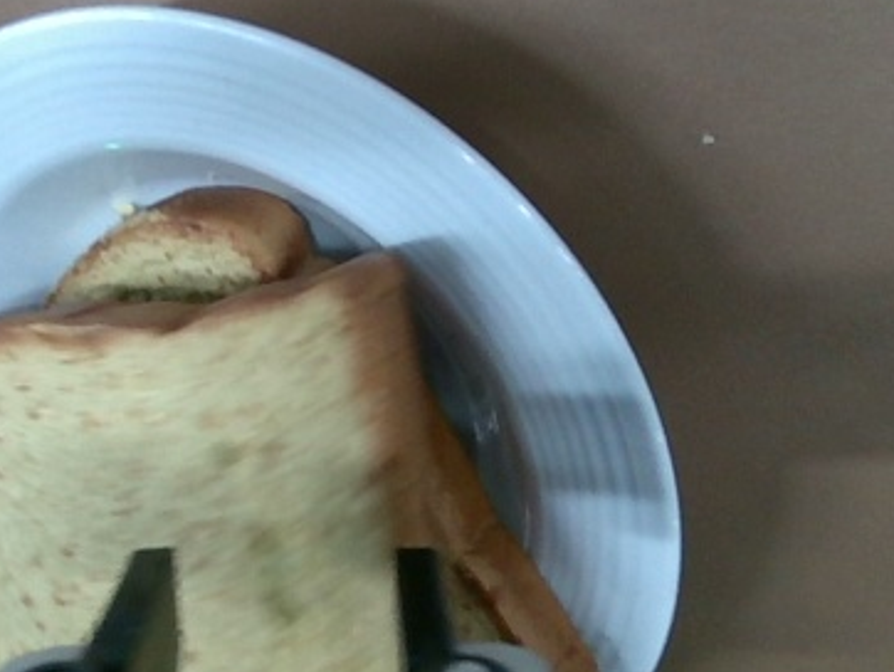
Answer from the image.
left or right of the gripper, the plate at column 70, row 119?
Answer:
Left
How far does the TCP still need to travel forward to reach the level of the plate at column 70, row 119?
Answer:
4.5 centimetres
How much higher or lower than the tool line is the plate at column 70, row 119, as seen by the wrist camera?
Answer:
Up by 8.2 centimetres
